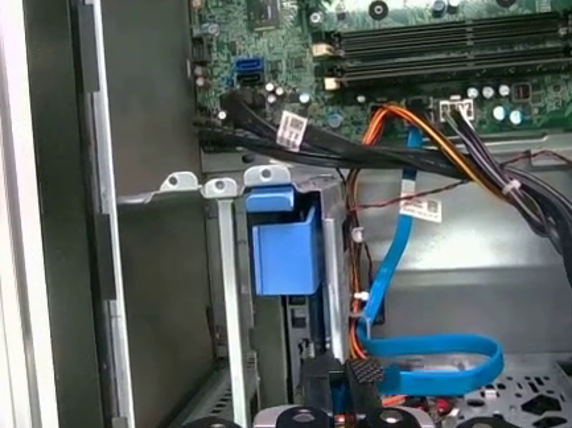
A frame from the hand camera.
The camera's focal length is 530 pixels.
* **est. distance the surface at (271, 52) to the surface at (315, 296):** 0.185 m
* **the surface at (373, 3) vs the surface at (321, 185) nearer:** The surface at (321, 185)
* **the surface at (315, 296) distance from lens:** 0.203 m
* **the surface at (490, 201) depth estimate:** 0.329 m
* **z offset the surface at (514, 32) from the surface at (407, 381):** 0.124 m
* **depth to the surface at (271, 52):** 0.328 m
* **point-to-point distance the surface at (514, 32)–the surface at (373, 3):** 0.085 m
